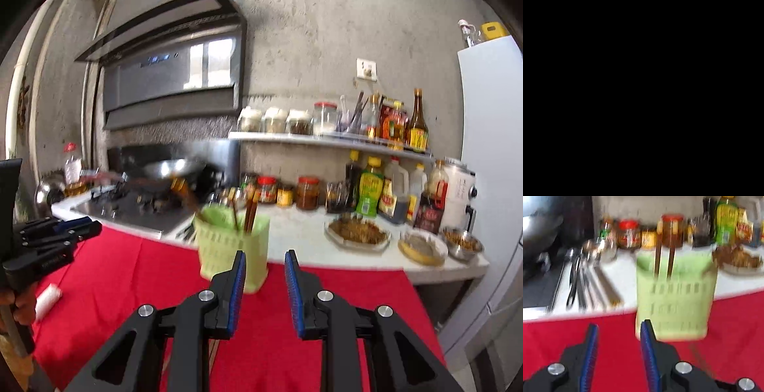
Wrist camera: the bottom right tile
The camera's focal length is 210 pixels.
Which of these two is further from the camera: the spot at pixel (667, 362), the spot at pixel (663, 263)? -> The spot at pixel (663, 263), by depth.
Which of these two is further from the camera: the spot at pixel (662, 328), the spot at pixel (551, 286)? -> The spot at pixel (551, 286), by depth.
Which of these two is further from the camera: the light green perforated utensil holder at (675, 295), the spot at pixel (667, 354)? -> The light green perforated utensil holder at (675, 295), by depth.
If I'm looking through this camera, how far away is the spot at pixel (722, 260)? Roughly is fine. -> About 0.65 m from the camera.
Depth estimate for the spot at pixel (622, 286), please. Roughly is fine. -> Somewhere near 0.57 m.
